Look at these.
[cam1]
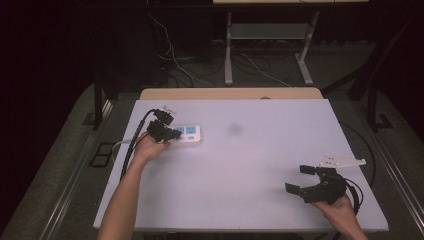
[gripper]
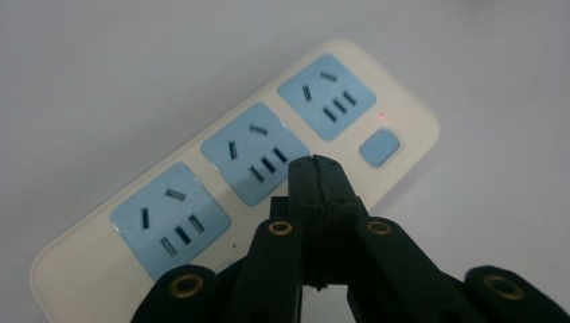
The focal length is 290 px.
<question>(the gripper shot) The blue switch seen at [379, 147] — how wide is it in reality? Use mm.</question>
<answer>approx. 12 millimetres</answer>
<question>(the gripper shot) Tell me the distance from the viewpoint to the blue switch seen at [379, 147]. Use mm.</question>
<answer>approx. 125 millimetres</answer>
